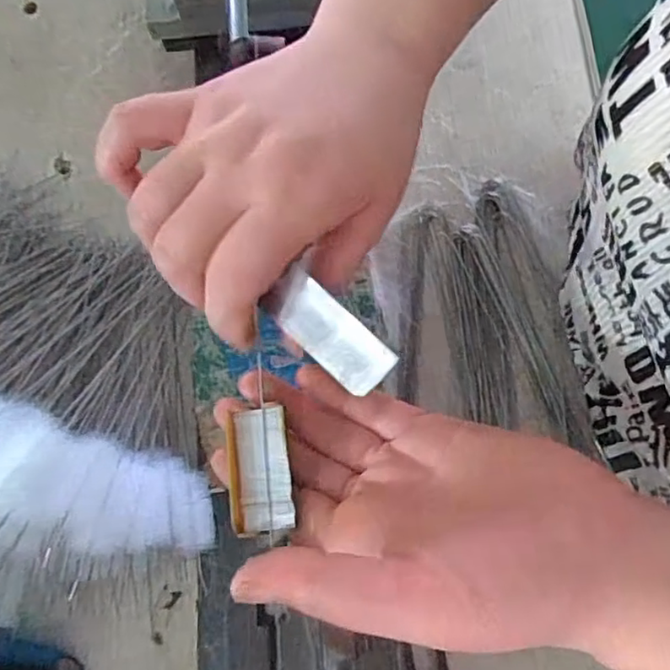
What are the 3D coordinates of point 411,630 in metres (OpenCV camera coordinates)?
(0.021, 0.083, 0.173)

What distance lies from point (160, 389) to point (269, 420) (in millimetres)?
137

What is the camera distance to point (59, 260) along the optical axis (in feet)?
1.300

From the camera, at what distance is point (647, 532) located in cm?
19.0

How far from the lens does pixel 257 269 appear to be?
8.07 inches

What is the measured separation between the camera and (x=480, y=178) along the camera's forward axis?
42.9 centimetres

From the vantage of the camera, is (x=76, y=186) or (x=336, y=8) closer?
(x=336, y=8)

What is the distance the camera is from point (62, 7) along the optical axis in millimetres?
482

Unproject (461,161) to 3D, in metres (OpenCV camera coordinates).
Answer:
(0.089, -0.123, 0.434)

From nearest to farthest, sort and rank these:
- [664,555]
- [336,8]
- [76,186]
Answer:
1. [664,555]
2. [336,8]
3. [76,186]

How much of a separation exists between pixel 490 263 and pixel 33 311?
29.2cm

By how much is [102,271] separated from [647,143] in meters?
0.313

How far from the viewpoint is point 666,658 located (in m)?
0.180

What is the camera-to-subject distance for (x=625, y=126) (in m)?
0.210

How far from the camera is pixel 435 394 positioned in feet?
1.273

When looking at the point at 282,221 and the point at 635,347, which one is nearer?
the point at 282,221

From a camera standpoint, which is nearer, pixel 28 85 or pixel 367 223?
pixel 367 223

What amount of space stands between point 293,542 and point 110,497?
108 mm

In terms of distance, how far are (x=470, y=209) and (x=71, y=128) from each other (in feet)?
0.977

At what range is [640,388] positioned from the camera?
0.843 feet

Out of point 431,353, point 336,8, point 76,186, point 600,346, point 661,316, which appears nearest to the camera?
point 661,316

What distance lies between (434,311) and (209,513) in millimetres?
188

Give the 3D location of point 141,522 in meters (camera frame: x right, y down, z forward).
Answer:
(-0.095, 0.092, 0.302)
